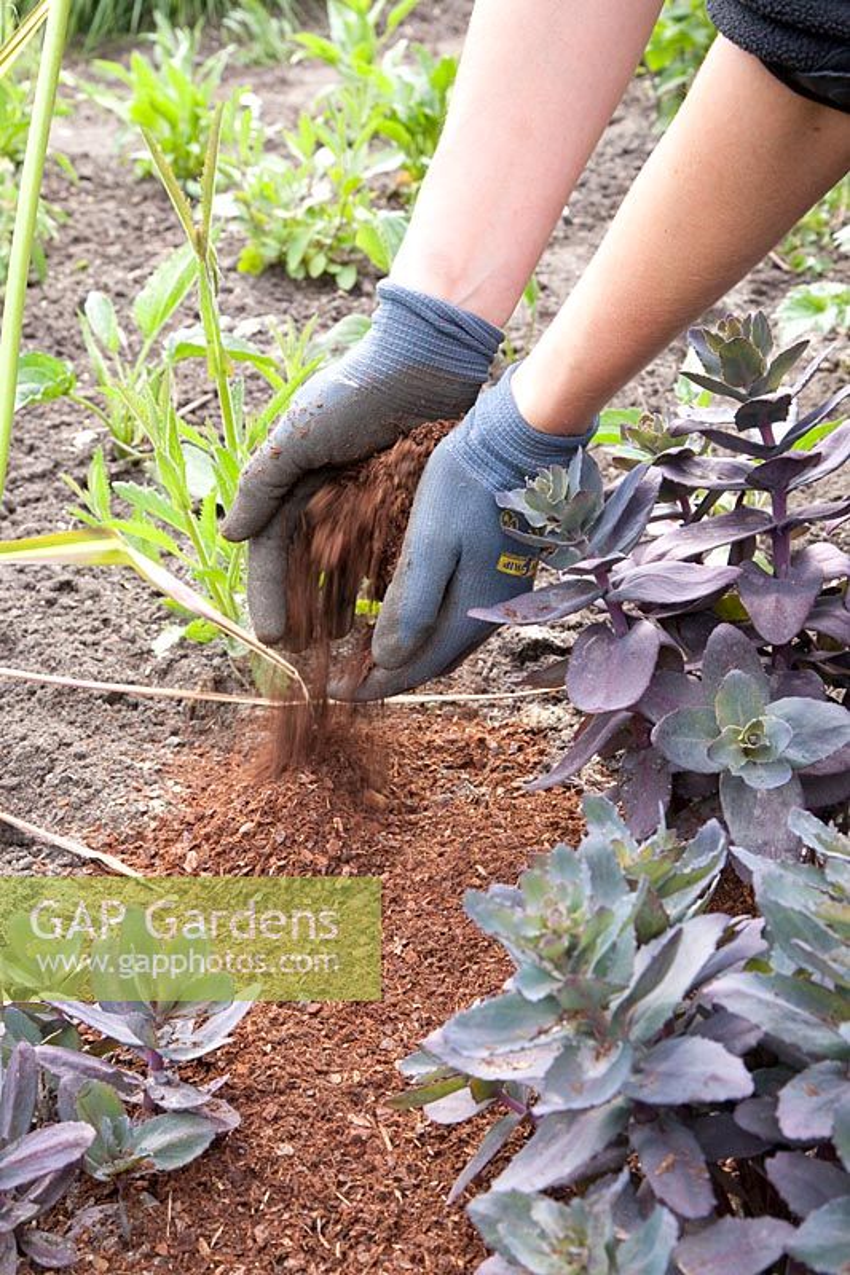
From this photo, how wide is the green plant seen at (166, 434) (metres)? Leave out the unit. 0.16
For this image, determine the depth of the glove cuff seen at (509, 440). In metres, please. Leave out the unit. 1.30
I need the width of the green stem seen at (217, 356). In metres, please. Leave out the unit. 0.01
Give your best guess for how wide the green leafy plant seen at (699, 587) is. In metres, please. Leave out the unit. 0.28
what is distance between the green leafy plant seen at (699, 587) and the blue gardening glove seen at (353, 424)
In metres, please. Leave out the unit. 0.27
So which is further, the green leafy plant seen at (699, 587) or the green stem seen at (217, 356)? green stem
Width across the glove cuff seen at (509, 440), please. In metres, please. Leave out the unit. 0.08
